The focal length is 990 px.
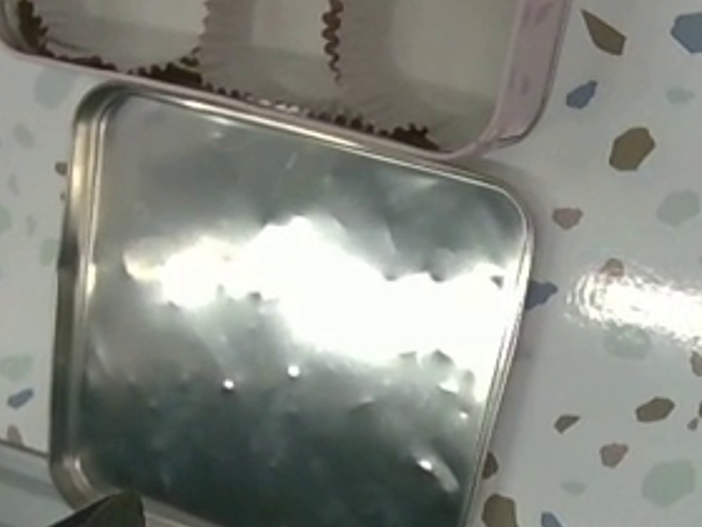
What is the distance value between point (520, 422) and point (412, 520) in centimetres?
6.1

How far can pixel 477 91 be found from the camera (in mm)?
339

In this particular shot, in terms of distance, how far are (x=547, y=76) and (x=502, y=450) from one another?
0.445 feet

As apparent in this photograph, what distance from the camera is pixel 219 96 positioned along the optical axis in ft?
1.06

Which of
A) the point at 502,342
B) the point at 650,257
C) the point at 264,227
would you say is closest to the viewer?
the point at 650,257

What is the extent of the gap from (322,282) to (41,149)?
13.2 centimetres

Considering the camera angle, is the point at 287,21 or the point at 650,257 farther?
the point at 287,21

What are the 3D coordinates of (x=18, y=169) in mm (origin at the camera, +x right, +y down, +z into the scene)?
(-136, -37, 427)

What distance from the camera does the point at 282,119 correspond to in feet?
1.05

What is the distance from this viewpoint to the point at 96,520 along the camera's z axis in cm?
13.3

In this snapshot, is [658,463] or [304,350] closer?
[658,463]

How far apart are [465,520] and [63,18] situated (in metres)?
0.23

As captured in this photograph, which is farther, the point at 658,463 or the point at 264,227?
the point at 264,227

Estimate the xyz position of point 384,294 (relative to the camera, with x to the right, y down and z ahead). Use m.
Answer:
(0.013, 0.012, 0.370)

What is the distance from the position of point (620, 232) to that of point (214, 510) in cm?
20.6

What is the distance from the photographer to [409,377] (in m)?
0.37

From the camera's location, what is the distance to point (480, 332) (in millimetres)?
357

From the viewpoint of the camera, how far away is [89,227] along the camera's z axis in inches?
16.37

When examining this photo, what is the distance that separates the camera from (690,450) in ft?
1.10

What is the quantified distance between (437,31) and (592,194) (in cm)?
7.5

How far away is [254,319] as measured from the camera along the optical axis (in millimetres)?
393

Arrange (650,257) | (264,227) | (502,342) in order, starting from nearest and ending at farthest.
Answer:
(650,257) → (502,342) → (264,227)

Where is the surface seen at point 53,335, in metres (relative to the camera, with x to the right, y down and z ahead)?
(-0.123, 0.031, 0.423)
